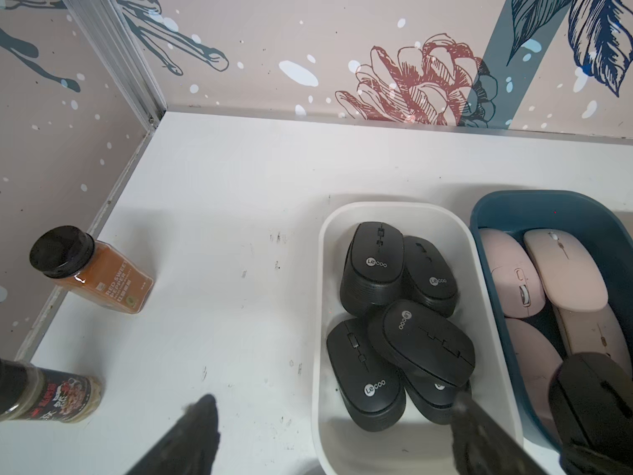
how far away is the black mice at 369,383 from the camera in this shot
In centimetres, please.
25.9

how far away is the blue bin from the camera in this shot
In centimetres, please.
33.7

how far away is the black mouse at 375,257 from the camera in this shot
In centimetres, please.
28.3

how long is the black mouse at 375,257
In centimetres, please.
9.2

Is the black mouse at 375,257 small enough across to fit a 8cm opening?
Yes

Is the black mice at 369,383 more than 10cm in width?
No

